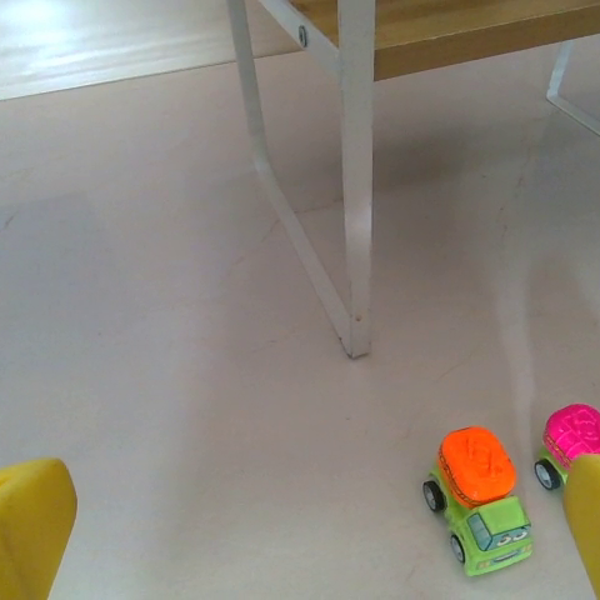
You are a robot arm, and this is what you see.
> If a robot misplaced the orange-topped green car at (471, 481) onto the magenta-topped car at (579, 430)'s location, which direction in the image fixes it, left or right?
left
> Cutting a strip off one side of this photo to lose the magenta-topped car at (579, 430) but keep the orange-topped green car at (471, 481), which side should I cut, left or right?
right
